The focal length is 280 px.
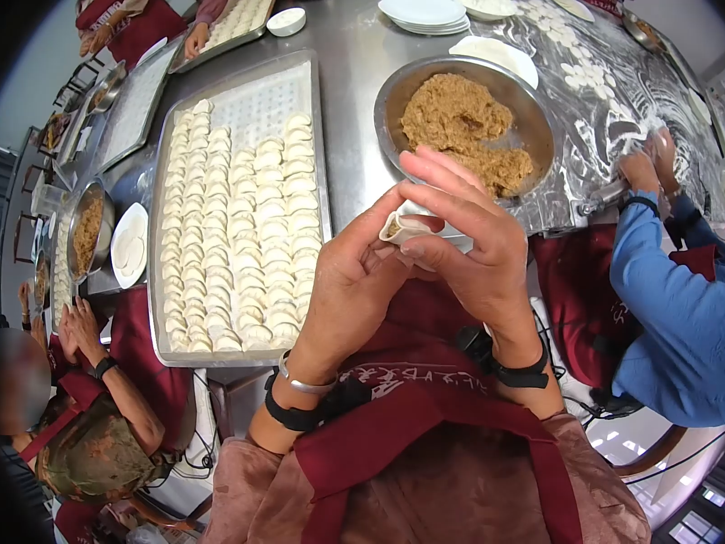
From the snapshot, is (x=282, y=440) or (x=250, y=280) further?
(x=250, y=280)

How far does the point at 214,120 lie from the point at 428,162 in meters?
0.55

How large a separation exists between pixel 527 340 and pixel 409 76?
41.3cm

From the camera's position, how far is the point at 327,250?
0.630 ft

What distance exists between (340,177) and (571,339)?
546 mm

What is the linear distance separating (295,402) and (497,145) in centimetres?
48.7

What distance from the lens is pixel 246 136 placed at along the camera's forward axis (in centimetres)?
47.5

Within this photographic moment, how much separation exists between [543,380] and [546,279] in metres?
0.36

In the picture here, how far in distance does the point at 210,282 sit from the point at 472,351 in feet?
1.41

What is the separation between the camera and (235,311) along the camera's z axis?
0.44 meters

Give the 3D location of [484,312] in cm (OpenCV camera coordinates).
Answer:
(9.1, 3.0, 19.3)

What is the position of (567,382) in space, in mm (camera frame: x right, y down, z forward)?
(472, 259, 481)

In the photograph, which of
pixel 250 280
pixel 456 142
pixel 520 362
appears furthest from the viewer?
pixel 250 280

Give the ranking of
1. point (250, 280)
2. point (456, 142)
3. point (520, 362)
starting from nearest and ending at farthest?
point (520, 362) → point (456, 142) → point (250, 280)

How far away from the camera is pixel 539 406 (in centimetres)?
23.8

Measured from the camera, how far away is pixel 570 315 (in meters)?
0.44

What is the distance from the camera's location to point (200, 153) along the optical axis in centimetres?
47.2

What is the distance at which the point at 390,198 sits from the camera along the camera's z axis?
205 mm

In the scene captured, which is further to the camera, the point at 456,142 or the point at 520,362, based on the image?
the point at 456,142

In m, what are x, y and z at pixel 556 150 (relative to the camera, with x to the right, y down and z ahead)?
(0.295, -0.191, 0.322)

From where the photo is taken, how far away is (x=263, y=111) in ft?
1.56

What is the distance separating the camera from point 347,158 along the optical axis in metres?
0.44

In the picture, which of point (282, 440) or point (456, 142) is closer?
point (282, 440)
